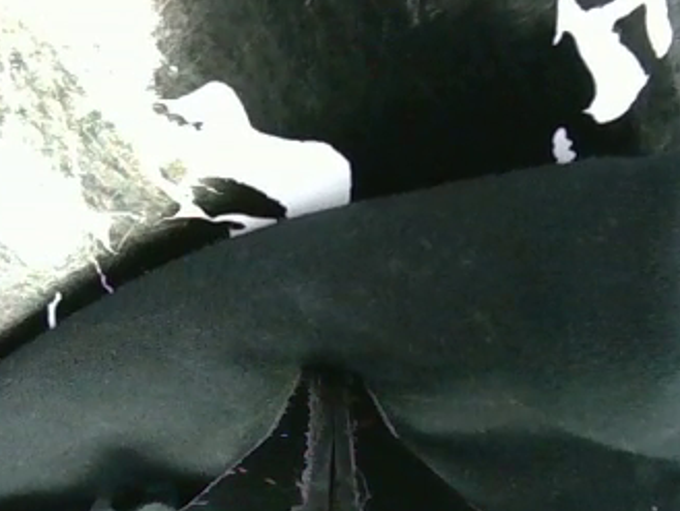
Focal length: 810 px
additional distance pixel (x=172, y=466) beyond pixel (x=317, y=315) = 3.2 cm
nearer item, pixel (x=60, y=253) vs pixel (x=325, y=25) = Pixel (x=325, y=25)
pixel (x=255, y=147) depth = 11.2 cm
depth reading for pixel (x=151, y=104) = 10.6 cm
